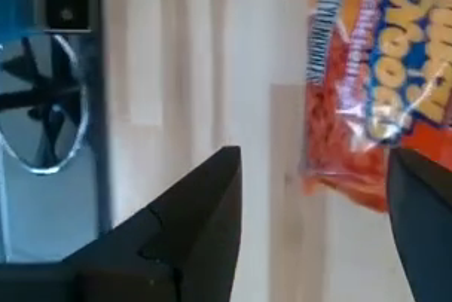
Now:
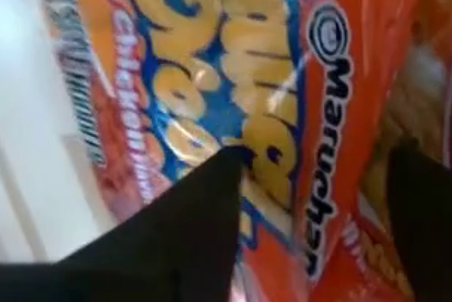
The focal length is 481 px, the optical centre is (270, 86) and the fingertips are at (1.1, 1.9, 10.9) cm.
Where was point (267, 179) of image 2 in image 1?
[432, 94]
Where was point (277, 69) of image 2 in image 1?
out of view
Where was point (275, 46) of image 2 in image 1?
out of view
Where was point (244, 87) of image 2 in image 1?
[434, 42]
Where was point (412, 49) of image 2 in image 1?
out of view
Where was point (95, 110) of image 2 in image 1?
[329, 50]
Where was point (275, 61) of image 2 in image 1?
out of view
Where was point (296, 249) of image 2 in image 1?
[444, 125]
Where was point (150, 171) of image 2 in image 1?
[355, 87]
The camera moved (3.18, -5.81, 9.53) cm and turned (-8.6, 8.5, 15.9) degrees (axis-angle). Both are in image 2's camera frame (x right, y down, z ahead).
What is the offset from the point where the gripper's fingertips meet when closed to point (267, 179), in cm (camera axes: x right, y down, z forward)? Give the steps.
Match in image 1: (432, 94)
Lens distortion: small
Without the rotation = (432, 94) rotated by (8.6, -8.5, -15.9) degrees = (345, -11)
Parallax in y = -11 - 179 = -190 px
Pixels from centre = -11 - 86 = -97 px
Depth = (focal length · move down - pixels from centre · move ahead) / parallax = (481 · (-5.81) - (-97) · 9.53) / (-190) = (-2794.61 - (-924.41)) / (-190) = -1870.2 / (-190) = 9.8 cm
Right of the camera = (x - centre x) · depth / focal length = (267 - 270) · 9.8 / 481 = -0.1 cm
Down from the camera = (y - centre y) · depth / focal length = (179 - 86) · 9.8 / 481 = 1.9 cm
From the fingertips = (right, down, depth) - fingertips = (-0.1, 1.9, 9.8) - (1.1, 1.9, 10.9) = (-1.2, 0.0, -1.1) cm
If I closed now, would that point be between the fingertips? yes
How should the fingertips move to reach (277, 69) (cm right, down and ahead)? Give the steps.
Match in image 1: out of view, so can't triangulate
Estimated depth ≈ 9.2 cm
Right of the camera = (x - centre x) · depth / focal length = (277 - 270) · 9.2 / 481 = 0.1 cm
Down from the camera = (y - centre y) · depth / focal length = (69 - 86) · 9.2 / 481 = -0.3 cm
From the fingertips = (right, down, depth) - fingertips = (0.1, -0.3, 9.2) - (1.1, 1.9, 10.9) = (-1.0, -2.2, -1.7) cm
If I closed now, would that point be between the fingertips? no
